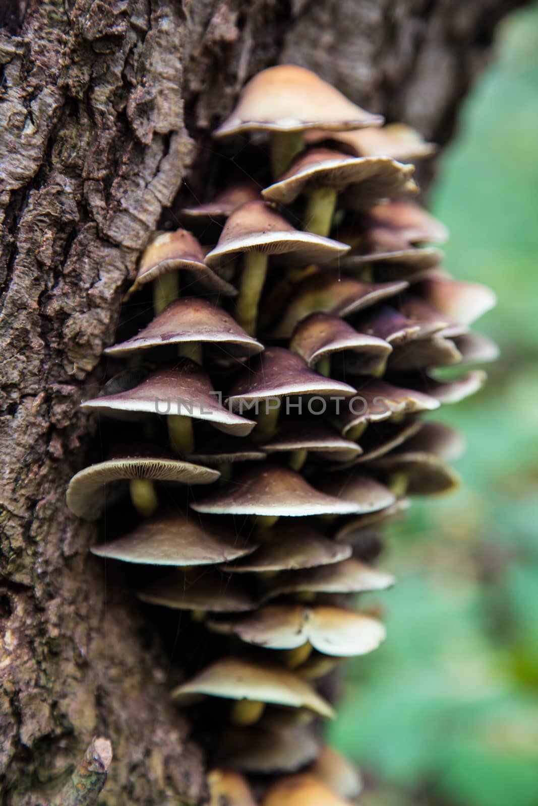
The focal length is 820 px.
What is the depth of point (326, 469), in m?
0.25
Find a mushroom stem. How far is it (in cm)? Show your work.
Position in the image: (251, 289)
Edge pixels: (247, 332), (255, 252)
Size in pixels = √((255 − 247)² + (332 − 252)²) = 80 px
Real size ≈ 2.3 cm
Distance = focal length × real size ÷ size in pixels = 820 × 2.3 ÷ 80 = 23.6 cm
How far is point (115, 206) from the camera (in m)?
0.22
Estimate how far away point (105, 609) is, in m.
0.23
